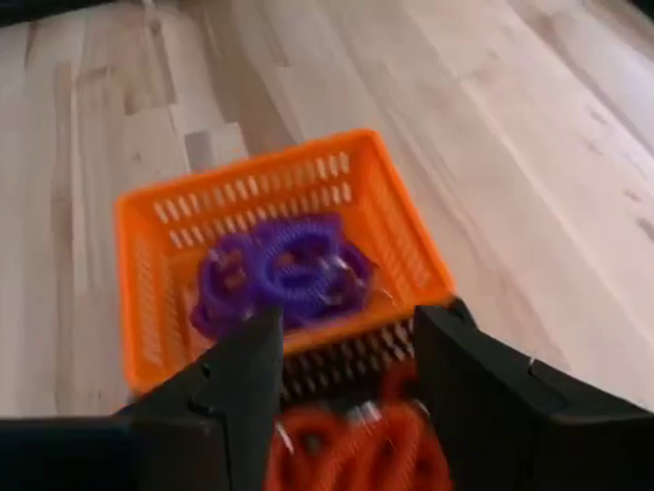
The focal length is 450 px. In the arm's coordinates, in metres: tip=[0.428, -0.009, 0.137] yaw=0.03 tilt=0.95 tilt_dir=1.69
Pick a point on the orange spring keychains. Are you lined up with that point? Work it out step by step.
Orange spring keychains: at (349, 443)
Going straight down, the gripper lands at: (362, 421)
Offset right in the image ≈ -0.005 m
Offset up in the image ≈ -0.009 m
Image right, in the arm's axes = (cos(yaw), sin(yaw)) = (cos(0.03), sin(0.03)) = (1.000, 0.030)
Image up, in the arm's axes = (-sin(yaw), cos(yaw)) = (-0.030, 1.000)
Move = offset right * image right + offset up * image up = -0.005 * (1.000, 0.030) + (-0.009) * (-0.030, 1.000) = (-0.005, -0.009) m
New position = tip + move = (0.428, -0.009) + (-0.005, -0.009) = (0.423, -0.018) m
Length of the move = sqrt((-0.005)^2 + (-0.009)^2) = 0.010 m
Lined up (within 0.02 m)? 0.010 < 0.02, so yes
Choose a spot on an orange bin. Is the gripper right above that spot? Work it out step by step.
Orange bin: at (149, 313)
Going straight down, the gripper lands at: (362, 421)
Offset right in the image ≈ -0.106 m
Offset up in the image ≈ 0.055 m
Image right, in the arm's axes = (cos(yaw), sin(yaw)) = (cos(0.03), sin(0.03)) = (1.000, 0.030)
Image up, in the arm's axes = (-sin(yaw), cos(yaw)) = (-0.030, 1.000)
Move = offset right * image right + offset up * image up = -0.106 * (1.000, 0.030) + 0.055 * (-0.030, 1.000) = (-0.108, 0.052) m
New position = tip + move = (0.428, -0.009) + (-0.108, 0.052) = (0.320, 0.043) m
Length of the move = sqrt((-0.108)^2 + 0.052^2) = 0.120 m
Lined up (within 0.02 m)? 0.120 >= 0.02, so no
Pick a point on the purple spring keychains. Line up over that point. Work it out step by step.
Purple spring keychains: at (277, 273)
Going straight down, the gripper lands at: (362, 421)
Offset right in the image ≈ -0.040 m
Offset up in the image ≈ 0.076 m
Image right, in the arm's axes = (cos(yaw), sin(yaw)) = (cos(0.03), sin(0.03)) = (1.000, 0.030)
Image up, in the arm's axes = (-sin(yaw), cos(yaw)) = (-0.030, 1.000)
Move = offset right * image right + offset up * image up = -0.040 * (1.000, 0.030) + 0.076 * (-0.030, 1.000) = (-0.042, 0.075) m
New position = tip + move = (0.428, -0.009) + (-0.042, 0.075) = (0.386, 0.066) m
Length of the move = sqrt((-0.042)^2 + 0.075^2) = 0.086 m
Lined up to begin with (within 0.02 m)? 0.086 >= 0.02, so no
